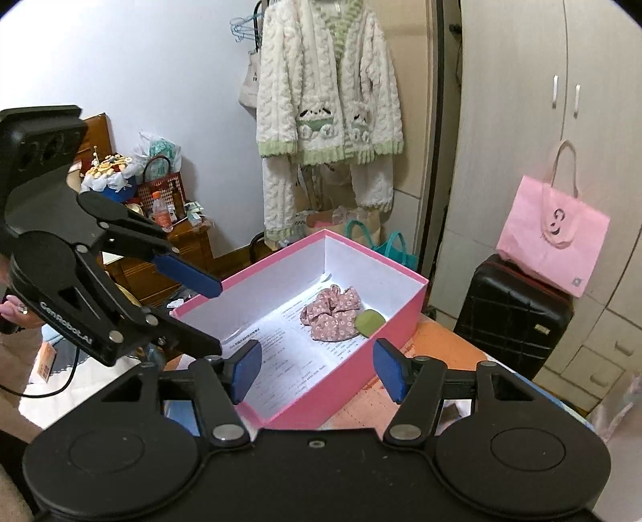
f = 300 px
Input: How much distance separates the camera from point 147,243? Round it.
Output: 19 centimeters
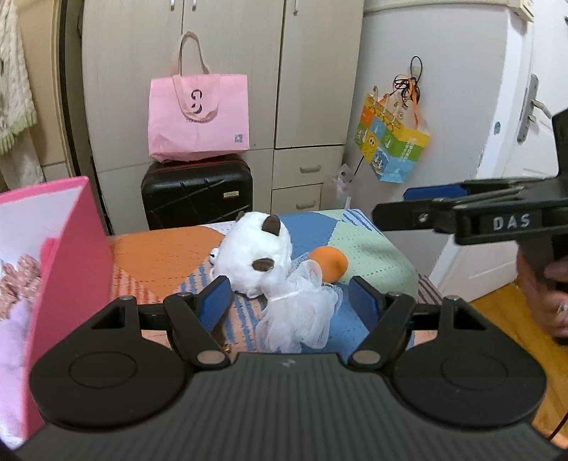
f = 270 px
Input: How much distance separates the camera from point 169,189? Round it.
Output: 71 centimeters
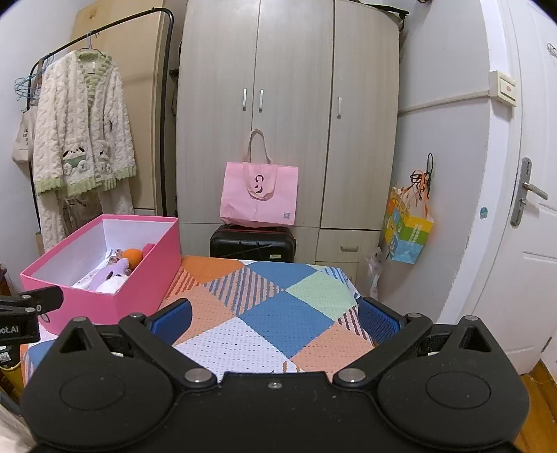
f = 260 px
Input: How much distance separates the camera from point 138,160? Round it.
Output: 118 centimeters
